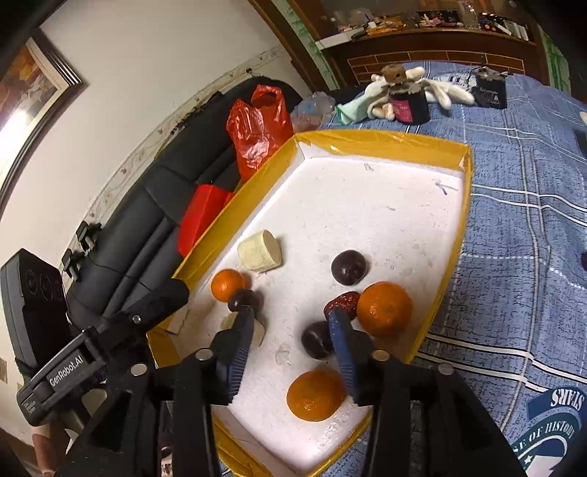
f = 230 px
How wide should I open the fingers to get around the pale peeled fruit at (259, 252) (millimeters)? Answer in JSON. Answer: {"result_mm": 41}
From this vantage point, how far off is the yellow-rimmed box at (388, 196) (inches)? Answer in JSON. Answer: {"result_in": 8.1}
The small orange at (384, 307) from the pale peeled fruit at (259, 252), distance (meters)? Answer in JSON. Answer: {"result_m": 0.121}
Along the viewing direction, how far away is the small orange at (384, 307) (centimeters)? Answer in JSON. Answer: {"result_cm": 12.6}
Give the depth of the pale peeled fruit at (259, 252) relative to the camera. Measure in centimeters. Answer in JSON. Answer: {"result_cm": 20.5}
